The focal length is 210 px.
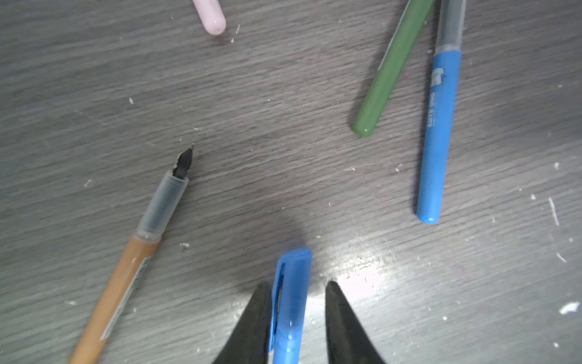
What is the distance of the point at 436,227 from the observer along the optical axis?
11.6 centimetres

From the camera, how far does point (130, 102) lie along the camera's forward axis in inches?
3.96

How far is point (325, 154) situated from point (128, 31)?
0.11 m

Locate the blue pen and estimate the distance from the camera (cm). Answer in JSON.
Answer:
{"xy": [436, 138], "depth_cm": 10.1}

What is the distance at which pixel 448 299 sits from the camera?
0.397 feet

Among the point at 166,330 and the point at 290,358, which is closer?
the point at 290,358

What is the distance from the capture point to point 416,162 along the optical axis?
0.365 ft

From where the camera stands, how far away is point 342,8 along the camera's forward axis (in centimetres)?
10.1

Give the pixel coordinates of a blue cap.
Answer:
[292,306]

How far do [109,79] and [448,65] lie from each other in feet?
0.52

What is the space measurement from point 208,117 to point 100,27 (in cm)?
6.1

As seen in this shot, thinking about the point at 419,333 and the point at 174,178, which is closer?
the point at 174,178

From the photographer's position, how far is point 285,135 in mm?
106

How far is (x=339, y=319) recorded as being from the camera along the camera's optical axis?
0.07 metres

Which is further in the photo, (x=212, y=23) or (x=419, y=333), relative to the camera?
(x=419, y=333)

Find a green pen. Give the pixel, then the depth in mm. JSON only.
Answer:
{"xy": [390, 65], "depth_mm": 98}

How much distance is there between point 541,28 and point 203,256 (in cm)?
21.0

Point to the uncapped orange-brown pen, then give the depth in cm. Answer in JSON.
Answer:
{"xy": [120, 282], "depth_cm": 10.1}

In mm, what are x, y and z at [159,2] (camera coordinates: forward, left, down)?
(97, 61, -78)

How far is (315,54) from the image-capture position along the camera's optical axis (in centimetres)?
10.3

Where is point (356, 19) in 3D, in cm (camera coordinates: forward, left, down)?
(10.2, -3.2, -7.5)
